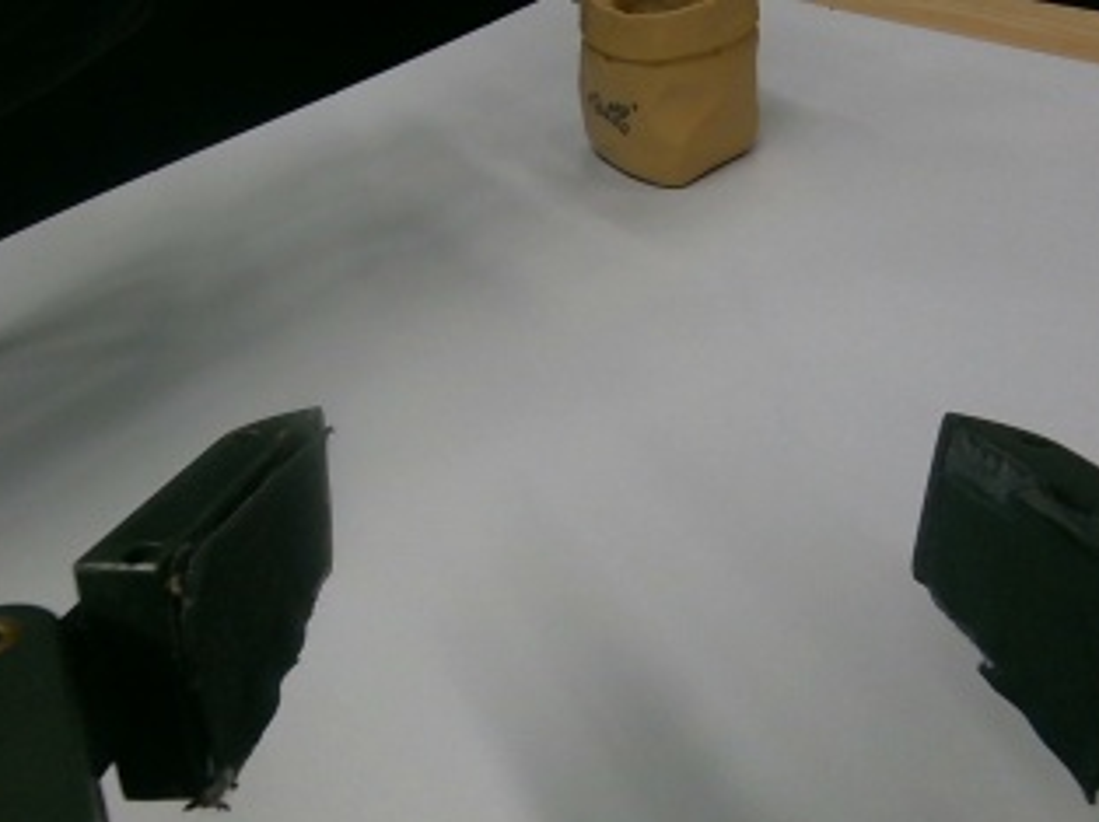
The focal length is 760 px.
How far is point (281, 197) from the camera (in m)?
0.42
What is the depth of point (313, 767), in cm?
19.3
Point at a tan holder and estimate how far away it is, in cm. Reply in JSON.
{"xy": [670, 113], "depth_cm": 31.8}
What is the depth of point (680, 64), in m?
0.30
